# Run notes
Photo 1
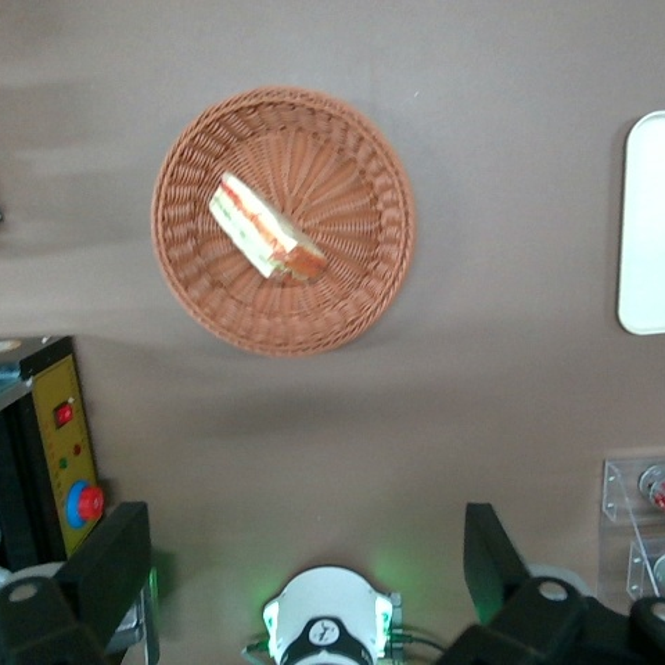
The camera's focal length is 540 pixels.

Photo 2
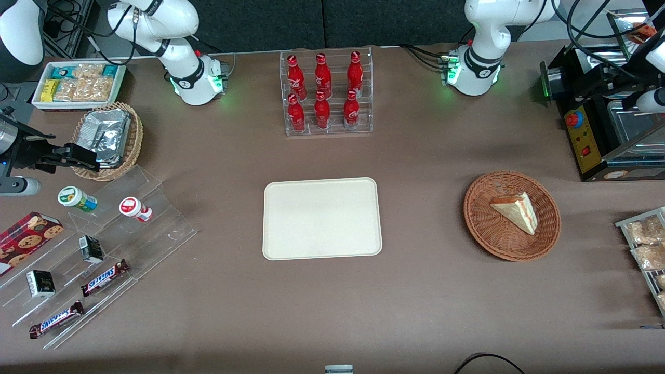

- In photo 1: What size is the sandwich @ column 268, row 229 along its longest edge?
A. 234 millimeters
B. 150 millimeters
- B
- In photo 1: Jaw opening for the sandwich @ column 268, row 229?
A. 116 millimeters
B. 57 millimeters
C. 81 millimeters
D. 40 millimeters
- B
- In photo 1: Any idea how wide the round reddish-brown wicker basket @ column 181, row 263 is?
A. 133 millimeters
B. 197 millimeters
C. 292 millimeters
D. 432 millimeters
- C
